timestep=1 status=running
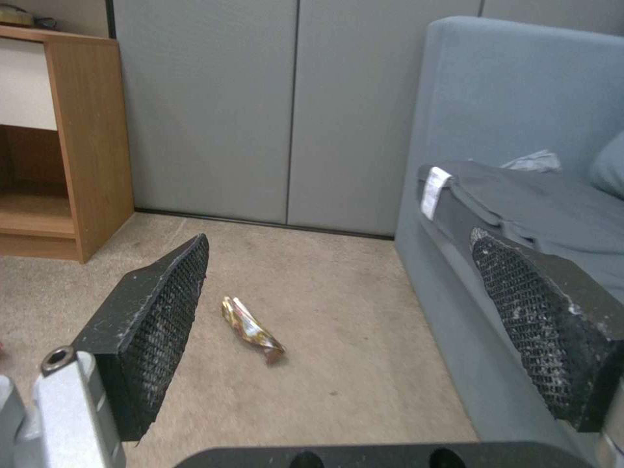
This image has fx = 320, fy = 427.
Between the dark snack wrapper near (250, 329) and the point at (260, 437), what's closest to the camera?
The point at (260, 437) is closest.
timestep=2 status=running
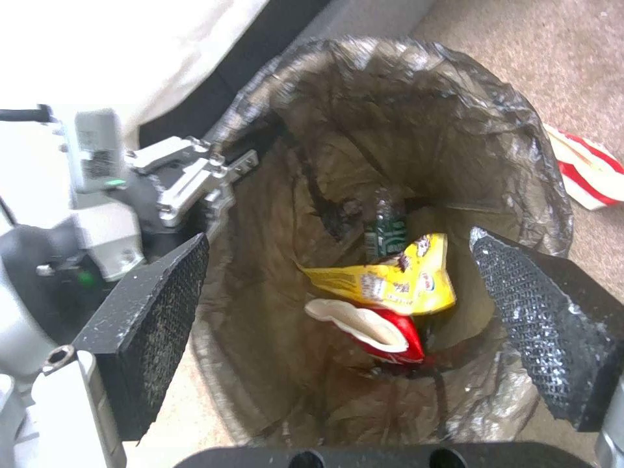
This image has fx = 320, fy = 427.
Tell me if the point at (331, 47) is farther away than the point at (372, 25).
No.
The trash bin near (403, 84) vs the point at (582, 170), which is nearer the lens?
The closer one is the trash bin near (403, 84).
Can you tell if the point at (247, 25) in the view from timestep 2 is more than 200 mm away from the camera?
Yes.
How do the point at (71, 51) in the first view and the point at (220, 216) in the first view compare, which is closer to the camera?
The point at (71, 51) in the first view.
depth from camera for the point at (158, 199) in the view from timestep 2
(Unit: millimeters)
The camera is 218 mm from the point at (158, 199) in the view from timestep 2.
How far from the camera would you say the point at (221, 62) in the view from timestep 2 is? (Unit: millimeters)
About 608 mm from the camera.
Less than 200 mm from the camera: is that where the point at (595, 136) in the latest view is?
No.
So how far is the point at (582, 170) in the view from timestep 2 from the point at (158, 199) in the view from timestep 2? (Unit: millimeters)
Looks like 575 mm.
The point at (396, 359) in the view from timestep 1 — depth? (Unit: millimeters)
I'd estimate 720 mm.
